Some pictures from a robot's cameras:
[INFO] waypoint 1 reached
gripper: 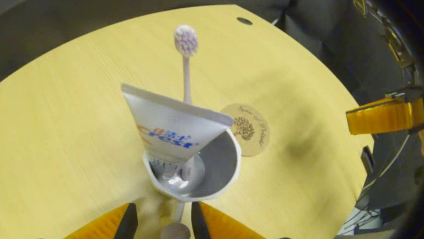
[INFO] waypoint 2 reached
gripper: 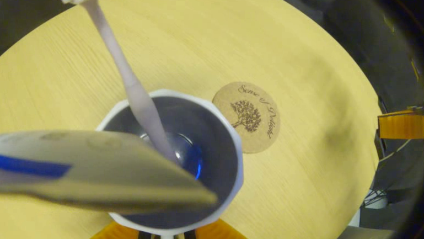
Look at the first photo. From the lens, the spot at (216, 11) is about 50.3 centimetres away.
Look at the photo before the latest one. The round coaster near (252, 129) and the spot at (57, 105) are 32.5 centimetres apart.
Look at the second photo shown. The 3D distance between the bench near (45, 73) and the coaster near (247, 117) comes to 30.6 centimetres.
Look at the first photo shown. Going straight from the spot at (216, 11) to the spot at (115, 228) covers 66.7 centimetres.
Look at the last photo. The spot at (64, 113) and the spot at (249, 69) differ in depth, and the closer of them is the spot at (64, 113).
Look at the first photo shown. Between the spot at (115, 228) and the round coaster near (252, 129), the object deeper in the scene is the round coaster near (252, 129).
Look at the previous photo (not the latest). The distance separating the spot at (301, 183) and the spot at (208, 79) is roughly 25.8 centimetres.
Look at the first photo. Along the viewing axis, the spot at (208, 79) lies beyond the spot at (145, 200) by 12.3 centimetres.
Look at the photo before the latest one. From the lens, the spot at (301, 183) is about 25.3 centimetres away.
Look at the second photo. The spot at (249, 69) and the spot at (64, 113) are 26.4 centimetres apart.
